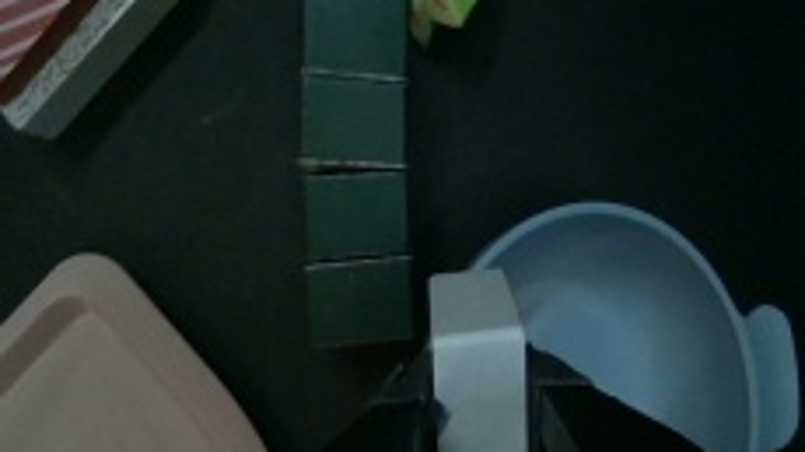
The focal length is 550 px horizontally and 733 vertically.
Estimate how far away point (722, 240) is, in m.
0.27
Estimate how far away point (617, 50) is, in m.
0.26
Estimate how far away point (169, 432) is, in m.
0.24
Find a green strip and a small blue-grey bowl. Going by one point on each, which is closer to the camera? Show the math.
Green strip: pixel (355, 180), depth: about 21.5 cm
Small blue-grey bowl: pixel (649, 338), depth: about 25.6 cm
Compare the depths: 21.5 < 25.6
Answer: green strip
